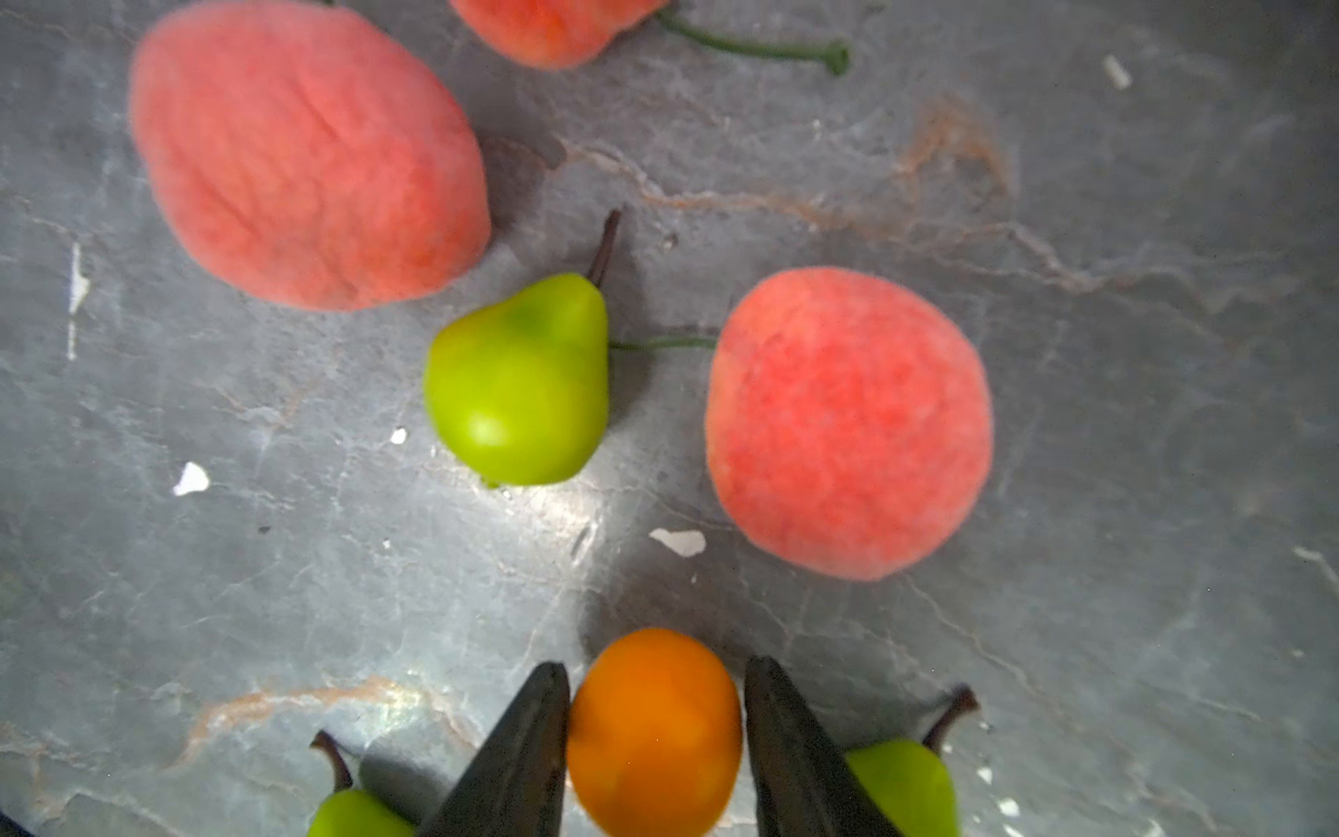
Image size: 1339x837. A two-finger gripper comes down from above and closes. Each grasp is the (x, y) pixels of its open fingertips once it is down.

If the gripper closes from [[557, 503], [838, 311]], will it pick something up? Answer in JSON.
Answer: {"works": false, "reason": "slips"}

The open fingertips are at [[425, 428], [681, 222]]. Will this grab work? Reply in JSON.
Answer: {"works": true}

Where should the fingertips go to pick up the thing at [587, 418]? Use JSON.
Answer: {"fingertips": [[516, 193], [551, 532]]}

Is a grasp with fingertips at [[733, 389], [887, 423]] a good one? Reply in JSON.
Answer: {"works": false, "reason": "too_narrow"}

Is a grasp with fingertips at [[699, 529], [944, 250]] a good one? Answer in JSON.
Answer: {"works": true}

